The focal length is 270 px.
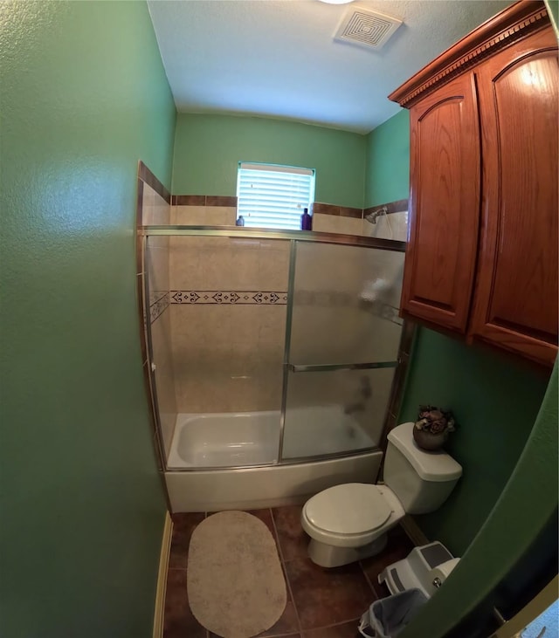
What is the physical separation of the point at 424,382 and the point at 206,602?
1.61 m

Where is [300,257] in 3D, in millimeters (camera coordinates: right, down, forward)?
(124, -360, 1589)

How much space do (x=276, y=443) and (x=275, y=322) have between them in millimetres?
938

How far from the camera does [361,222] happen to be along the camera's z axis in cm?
229

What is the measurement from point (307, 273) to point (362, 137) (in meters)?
1.44

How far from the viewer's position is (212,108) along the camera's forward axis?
195cm

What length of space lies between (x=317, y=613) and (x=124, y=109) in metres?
2.32

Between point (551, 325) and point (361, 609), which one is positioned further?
point (361, 609)

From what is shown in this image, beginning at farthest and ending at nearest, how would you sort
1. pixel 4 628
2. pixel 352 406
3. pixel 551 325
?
pixel 352 406, pixel 551 325, pixel 4 628

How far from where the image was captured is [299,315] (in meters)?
1.68

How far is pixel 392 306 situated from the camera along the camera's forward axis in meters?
1.78

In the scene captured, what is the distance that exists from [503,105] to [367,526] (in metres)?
1.77

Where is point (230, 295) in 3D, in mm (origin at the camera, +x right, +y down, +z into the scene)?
(-386, -184, 2139)

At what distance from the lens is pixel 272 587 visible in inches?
54.3

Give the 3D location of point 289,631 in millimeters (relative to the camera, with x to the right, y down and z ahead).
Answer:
(45, 1402, 1227)

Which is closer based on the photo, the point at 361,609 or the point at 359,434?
the point at 361,609

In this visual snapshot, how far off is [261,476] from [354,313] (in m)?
1.20

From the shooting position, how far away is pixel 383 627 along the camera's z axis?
1.11 metres

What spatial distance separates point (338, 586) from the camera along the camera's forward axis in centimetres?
141

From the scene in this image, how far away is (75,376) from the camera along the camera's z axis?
72 centimetres

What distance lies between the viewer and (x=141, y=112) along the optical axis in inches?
47.8

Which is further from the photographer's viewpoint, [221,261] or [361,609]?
[221,261]

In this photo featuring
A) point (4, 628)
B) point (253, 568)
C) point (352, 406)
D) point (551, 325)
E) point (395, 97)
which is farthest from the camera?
point (352, 406)
